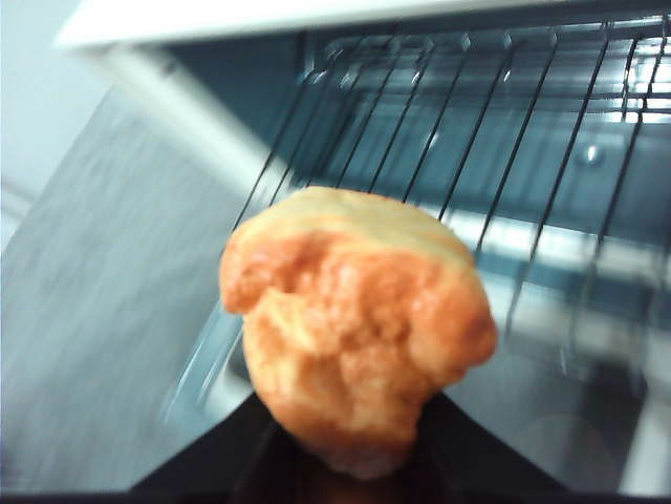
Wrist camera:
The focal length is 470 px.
### Report the depth value at the rack at 399,116. A rough figure will do.
34 cm

### Report the depth value at the golden-brown bread at 360,296. A rough figure will do.
7 cm

### I need the width of the golden-brown bread at 360,296. A rough figure will do.
4 cm

### Estimate how far the rack at 399,116 lies from the golden-brown bread at 360,296 in the physical scene. A rough figure will do.
29 cm

